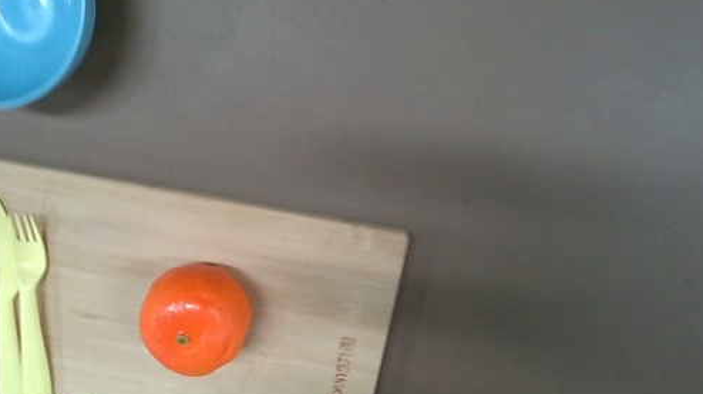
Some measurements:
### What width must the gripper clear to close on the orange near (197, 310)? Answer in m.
A gripper closing on the orange near (197, 310) needs an opening of about 0.07m.

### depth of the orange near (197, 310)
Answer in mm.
From the viewpoint of this photo, the orange near (197, 310) is 354mm away.

